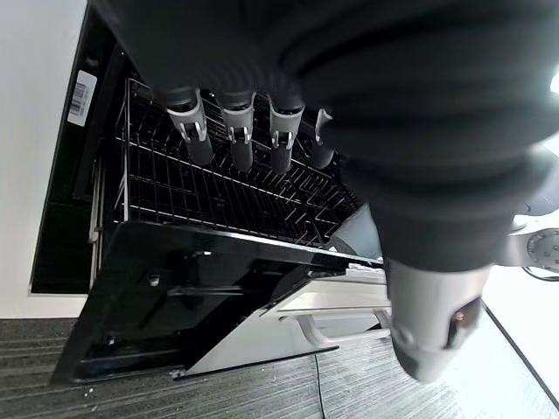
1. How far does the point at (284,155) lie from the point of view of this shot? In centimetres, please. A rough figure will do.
around 17 cm
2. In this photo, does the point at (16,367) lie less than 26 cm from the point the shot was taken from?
no
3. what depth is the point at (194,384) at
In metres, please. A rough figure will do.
around 0.63 m
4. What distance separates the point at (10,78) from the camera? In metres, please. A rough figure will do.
around 0.23 m
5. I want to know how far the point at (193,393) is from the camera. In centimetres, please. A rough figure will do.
around 61 cm
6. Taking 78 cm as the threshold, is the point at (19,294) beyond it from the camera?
no
